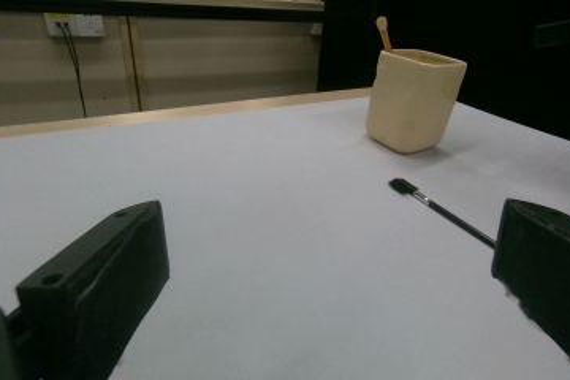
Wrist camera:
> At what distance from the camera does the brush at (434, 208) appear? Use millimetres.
Estimated at 328 mm.
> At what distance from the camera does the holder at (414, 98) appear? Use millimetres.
Estimated at 389 mm.
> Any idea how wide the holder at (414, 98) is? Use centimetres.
Approximately 10.0 cm.
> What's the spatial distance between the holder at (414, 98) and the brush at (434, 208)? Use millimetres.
I get 135 mm.
